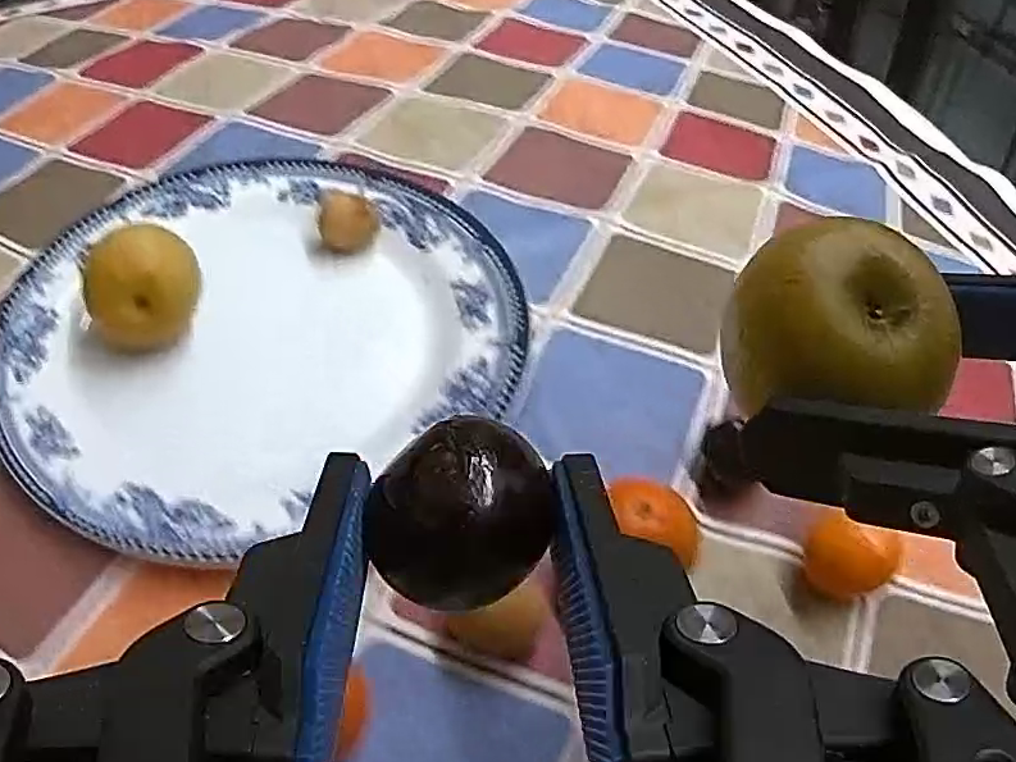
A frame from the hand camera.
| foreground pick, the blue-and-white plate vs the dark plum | the dark plum |
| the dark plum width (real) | 29mm |
